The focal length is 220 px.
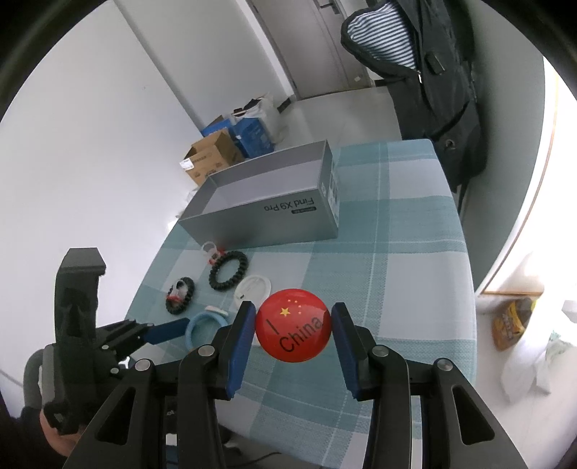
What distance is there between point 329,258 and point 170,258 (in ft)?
0.856

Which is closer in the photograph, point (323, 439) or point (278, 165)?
point (323, 439)

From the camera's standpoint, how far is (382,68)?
0.787 feet

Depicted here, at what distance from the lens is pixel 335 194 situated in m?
0.234

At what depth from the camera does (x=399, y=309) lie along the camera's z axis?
0.151m

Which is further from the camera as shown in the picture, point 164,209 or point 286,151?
point 164,209

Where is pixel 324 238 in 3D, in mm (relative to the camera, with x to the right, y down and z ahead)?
(30, -11, 221)

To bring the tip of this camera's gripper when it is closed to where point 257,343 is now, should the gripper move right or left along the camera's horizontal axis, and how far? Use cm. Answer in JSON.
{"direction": "left", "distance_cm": 3.3}

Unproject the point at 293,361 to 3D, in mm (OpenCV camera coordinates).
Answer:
(-1, 58, 107)

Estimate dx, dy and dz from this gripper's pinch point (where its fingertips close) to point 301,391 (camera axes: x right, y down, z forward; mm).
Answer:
(4, 68, 12)

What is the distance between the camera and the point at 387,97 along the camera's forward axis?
1.442 meters

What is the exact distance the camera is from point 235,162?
1.085 metres

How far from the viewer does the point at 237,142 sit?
115.7 centimetres

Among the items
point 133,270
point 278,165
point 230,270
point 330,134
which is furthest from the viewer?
point 330,134

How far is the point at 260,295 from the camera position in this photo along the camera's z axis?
20.9 cm

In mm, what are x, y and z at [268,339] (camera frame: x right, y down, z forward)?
(-13, 46, 107)

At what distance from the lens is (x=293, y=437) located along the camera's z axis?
11.8 centimetres

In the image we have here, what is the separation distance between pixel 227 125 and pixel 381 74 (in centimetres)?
104.9

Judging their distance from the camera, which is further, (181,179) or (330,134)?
(330,134)

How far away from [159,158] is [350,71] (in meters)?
1.967

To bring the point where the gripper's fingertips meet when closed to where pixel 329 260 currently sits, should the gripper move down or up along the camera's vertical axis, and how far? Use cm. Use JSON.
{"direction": "up", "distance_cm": 2.7}

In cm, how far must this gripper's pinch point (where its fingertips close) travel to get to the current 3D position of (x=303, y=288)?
7.0

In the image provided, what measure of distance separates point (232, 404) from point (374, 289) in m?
0.154

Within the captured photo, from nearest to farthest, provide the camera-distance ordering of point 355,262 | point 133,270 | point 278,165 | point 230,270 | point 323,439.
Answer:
point 323,439
point 355,262
point 230,270
point 278,165
point 133,270

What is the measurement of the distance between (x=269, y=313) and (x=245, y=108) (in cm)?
154.9

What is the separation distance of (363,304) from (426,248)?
0.249 ft

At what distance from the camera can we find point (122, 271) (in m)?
0.836
